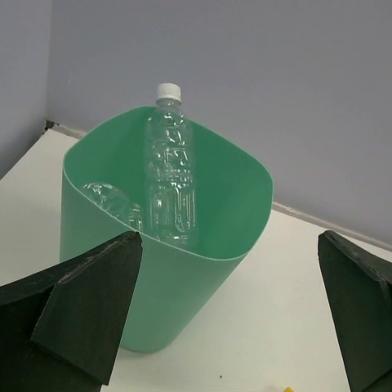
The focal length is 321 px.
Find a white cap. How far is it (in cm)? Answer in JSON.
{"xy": [169, 91], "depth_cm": 40.1}
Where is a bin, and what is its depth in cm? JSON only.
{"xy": [173, 286], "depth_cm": 30.9}
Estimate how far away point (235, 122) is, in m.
0.70
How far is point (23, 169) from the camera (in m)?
0.58
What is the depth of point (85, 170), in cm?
33.8
